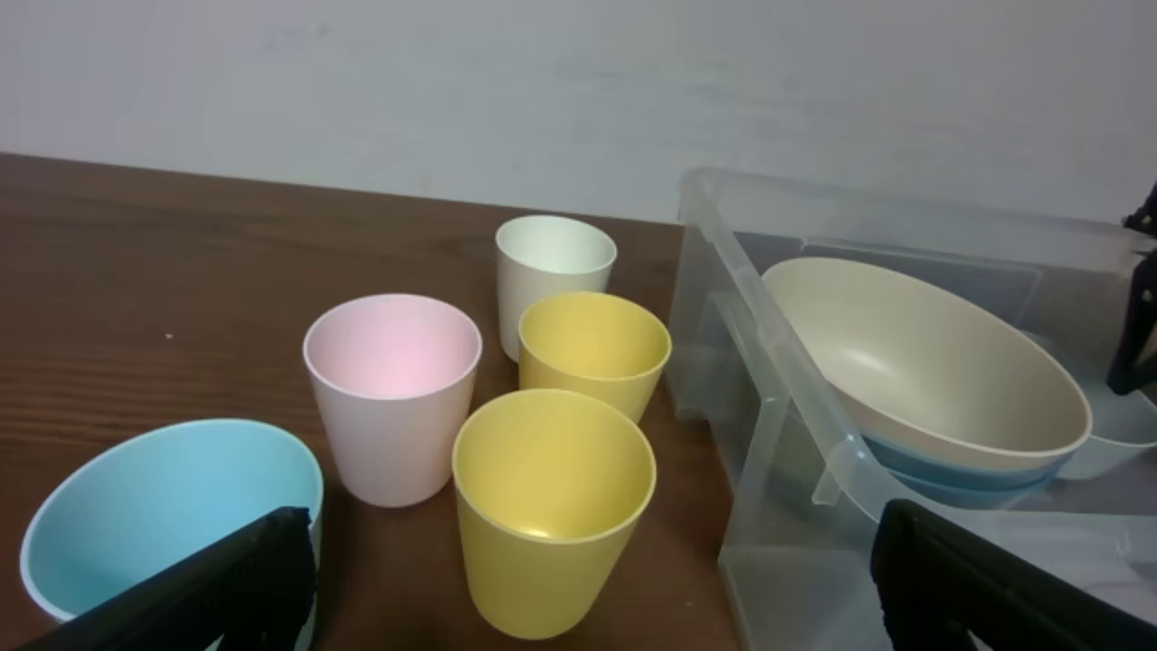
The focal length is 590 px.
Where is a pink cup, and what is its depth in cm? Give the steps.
Pixel: (391, 349)
Edge pixels: (377, 295), (433, 491)
Apparent size = √((433 - 377)² + (491 - 295)²) = 204 px
Actual size ≈ 9.8 cm
Depth = focal length · actual size / apparent size = 590 · 9.8 / 204 = 28.3 cm
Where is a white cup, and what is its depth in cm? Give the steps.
Pixel: (555, 252)
Edge pixels: (499, 289), (604, 285)
Apparent size = √((604 - 499)² + (289 - 285)²) = 105 px
Actual size ≈ 6.4 cm
Depth = focal length · actual size / apparent size = 590 · 6.4 / 105 = 36.0 cm
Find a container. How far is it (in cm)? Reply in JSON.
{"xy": [1042, 268], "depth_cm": 41.9}
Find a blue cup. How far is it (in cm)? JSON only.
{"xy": [194, 478], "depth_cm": 20.8}
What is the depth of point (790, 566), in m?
0.224
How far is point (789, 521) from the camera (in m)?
0.223
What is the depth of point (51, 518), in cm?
17.0
